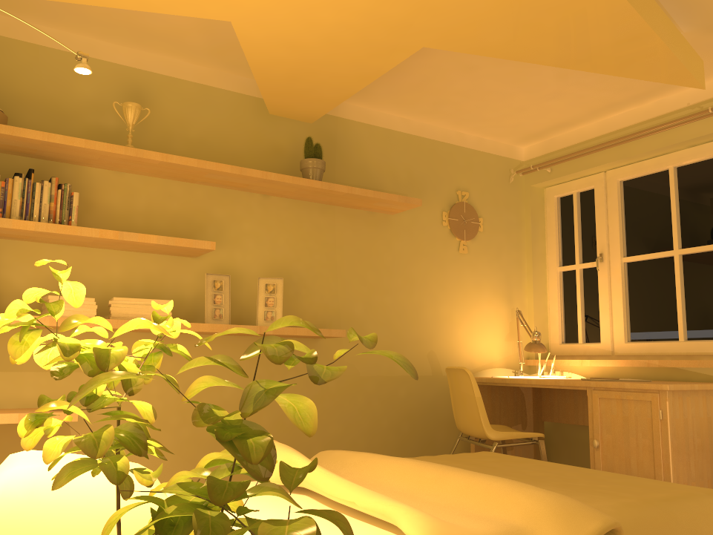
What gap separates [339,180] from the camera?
4.01 metres

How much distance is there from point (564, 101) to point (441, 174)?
35.3 inches

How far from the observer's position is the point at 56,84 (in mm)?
3184

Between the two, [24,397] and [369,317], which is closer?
[24,397]

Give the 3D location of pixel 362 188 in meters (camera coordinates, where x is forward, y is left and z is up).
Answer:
(3.72, -0.03, 0.45)

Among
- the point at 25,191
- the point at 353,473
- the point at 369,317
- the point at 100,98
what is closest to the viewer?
the point at 353,473

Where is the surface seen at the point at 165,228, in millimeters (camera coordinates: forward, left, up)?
(3392, 987, 203)

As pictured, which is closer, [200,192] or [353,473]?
[353,473]

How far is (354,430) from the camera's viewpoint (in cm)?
386

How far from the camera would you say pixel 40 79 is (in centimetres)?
315

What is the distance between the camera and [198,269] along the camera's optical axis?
11.4 feet

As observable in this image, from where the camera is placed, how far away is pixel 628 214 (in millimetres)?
4294

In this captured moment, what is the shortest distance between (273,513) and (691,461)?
7.47 ft

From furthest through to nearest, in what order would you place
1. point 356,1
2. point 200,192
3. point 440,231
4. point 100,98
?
point 440,231, point 200,192, point 100,98, point 356,1

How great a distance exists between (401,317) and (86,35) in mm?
2359

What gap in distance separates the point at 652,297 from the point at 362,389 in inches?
74.3

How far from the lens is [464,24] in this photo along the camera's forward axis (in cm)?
265

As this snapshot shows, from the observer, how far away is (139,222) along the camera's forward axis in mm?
3325

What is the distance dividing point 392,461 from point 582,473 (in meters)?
0.71

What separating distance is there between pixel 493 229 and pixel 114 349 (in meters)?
4.02

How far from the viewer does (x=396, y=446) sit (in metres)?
4.00

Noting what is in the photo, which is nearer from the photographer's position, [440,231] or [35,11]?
[35,11]

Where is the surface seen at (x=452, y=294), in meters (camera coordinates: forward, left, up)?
(4.38, -0.64, -0.18)
